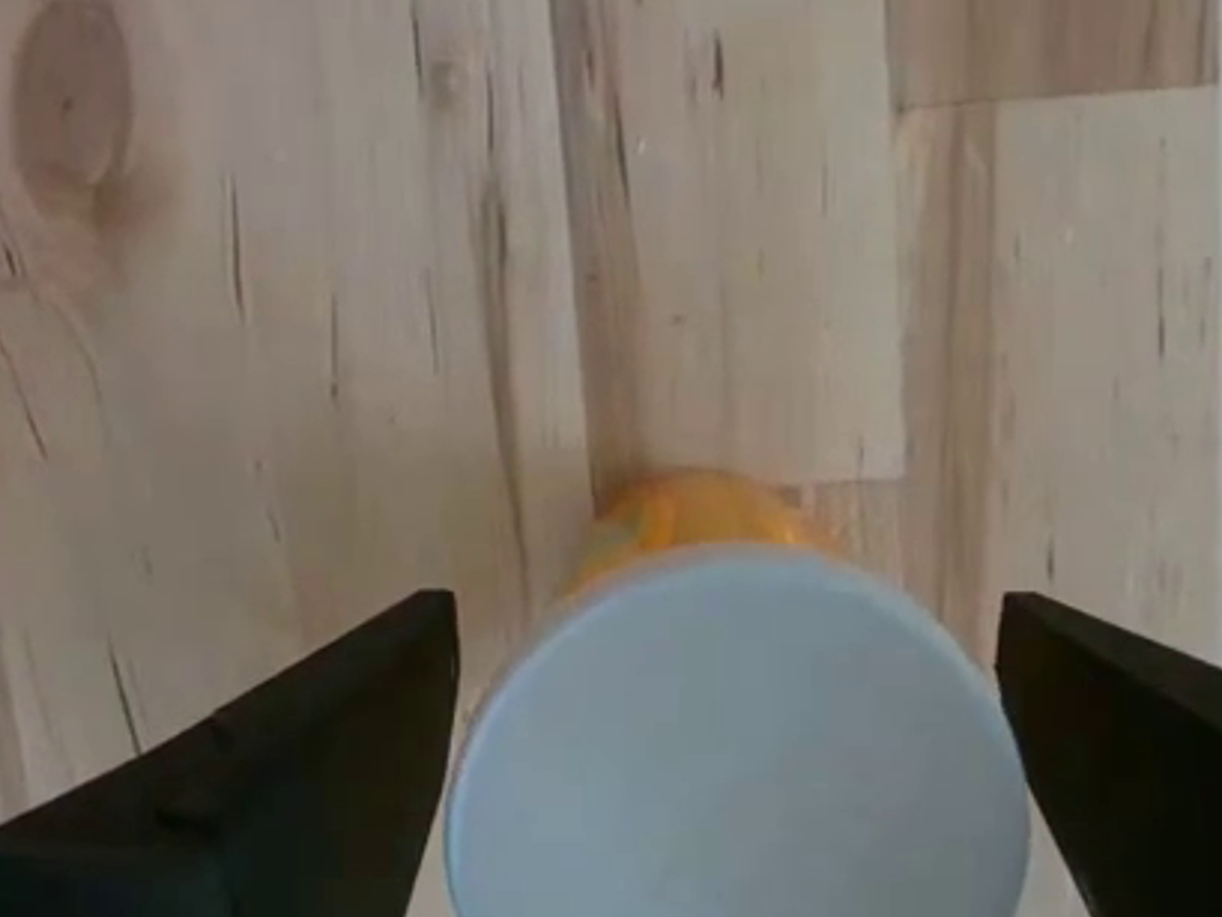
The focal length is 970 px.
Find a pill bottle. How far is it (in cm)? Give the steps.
Location: (721, 745)
Opposite edges: (467, 733), (1011, 733)
Span in the image = 1011 − 467 = 544 px
Real span ≈ 4.0 cm
Depth = focal length × real span ÷ span in the image = 970 × 4.0 ÷ 544 = 7.1 cm
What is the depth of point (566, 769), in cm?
7.0
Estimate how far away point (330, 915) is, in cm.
7.4
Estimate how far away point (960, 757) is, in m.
0.071
